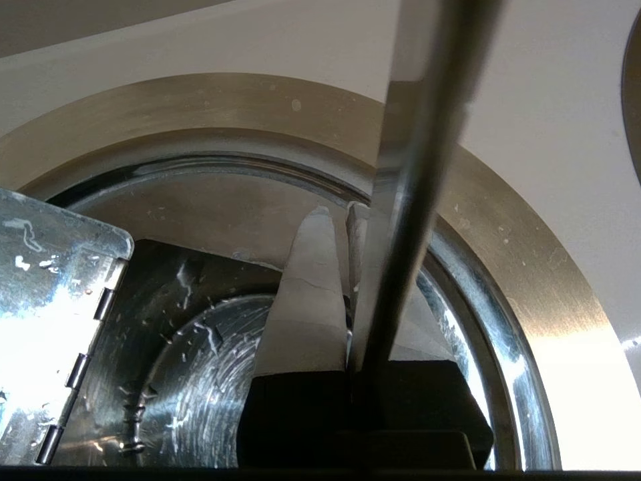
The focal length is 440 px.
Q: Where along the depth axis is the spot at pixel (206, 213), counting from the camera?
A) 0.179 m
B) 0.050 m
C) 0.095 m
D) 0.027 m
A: A
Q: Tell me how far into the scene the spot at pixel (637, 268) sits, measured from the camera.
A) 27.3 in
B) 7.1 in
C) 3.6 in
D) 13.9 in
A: B
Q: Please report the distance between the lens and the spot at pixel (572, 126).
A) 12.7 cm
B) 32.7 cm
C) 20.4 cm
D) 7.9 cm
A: C
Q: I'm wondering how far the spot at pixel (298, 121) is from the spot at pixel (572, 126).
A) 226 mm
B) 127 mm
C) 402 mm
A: B
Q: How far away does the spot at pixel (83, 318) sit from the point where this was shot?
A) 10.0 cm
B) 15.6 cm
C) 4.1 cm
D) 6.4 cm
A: B
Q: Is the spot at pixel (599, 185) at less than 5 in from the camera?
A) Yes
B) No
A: B
